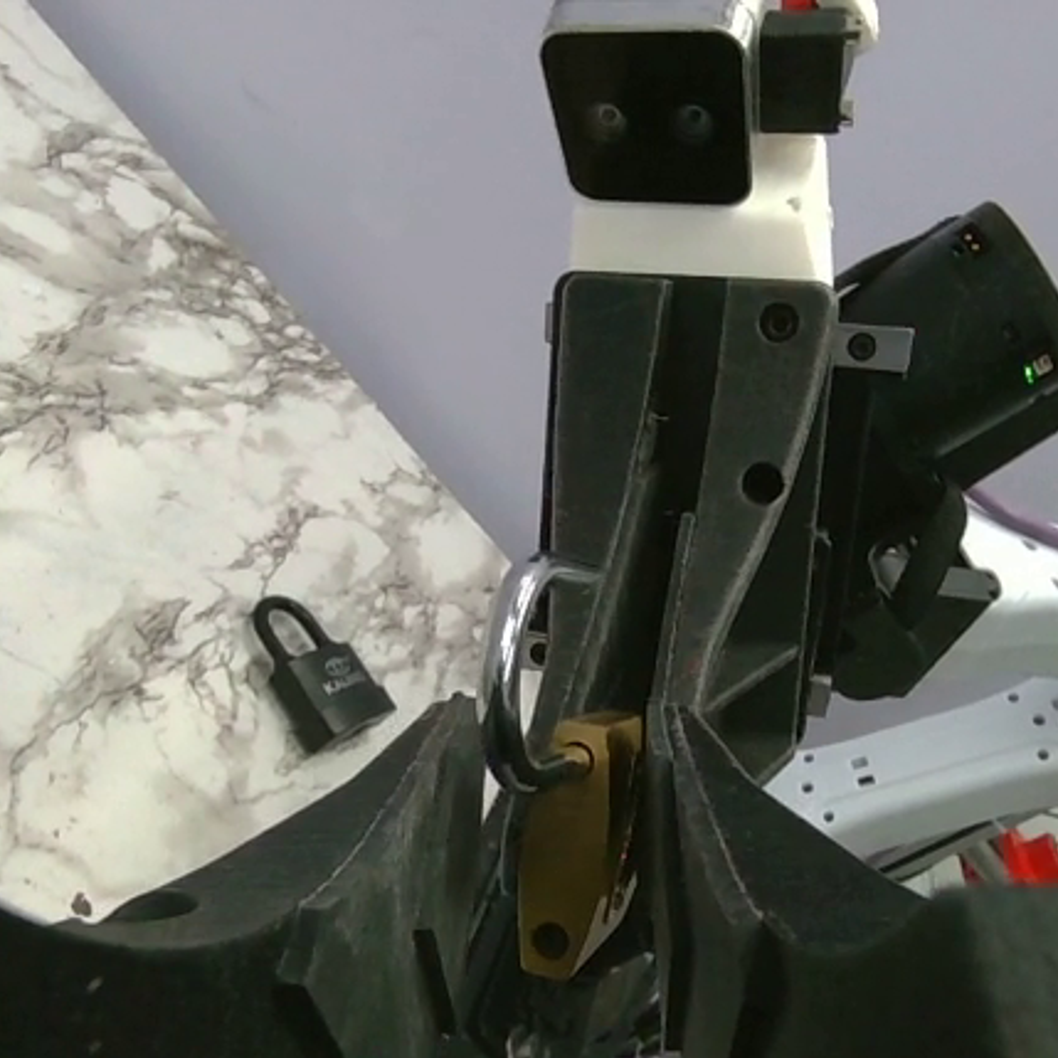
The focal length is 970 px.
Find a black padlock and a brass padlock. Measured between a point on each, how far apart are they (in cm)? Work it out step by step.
Black padlock: pixel (316, 676), depth ≈ 50.3 cm
Brass padlock: pixel (575, 842), depth ≈ 13.9 cm
Gap in the image plane ≈ 14.7 cm
Depth gap = 50.3 − 13.9 = 36.4 cm
Total distance = √(gap in the image plane² + depth gap²) = √(14.7² + 36.4²) = 39.3 cm
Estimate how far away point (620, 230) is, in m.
0.214
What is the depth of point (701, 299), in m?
0.201
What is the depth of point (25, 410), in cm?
47.5
